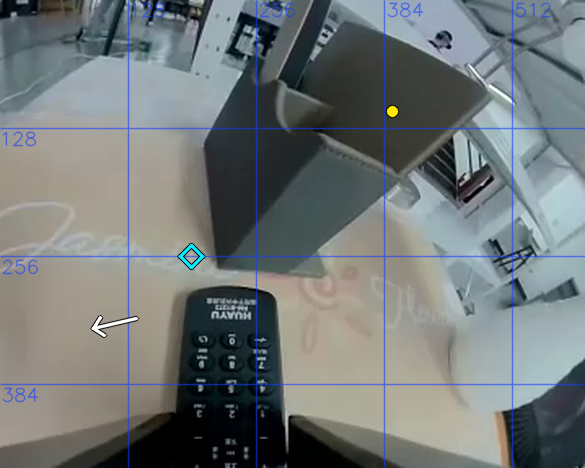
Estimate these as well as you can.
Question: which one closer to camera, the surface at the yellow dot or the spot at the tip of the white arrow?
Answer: the spot at the tip of the white arrow

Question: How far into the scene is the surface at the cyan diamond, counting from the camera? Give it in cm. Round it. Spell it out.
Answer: fifteen centimetres

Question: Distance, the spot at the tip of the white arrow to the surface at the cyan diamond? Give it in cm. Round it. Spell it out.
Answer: eight centimetres

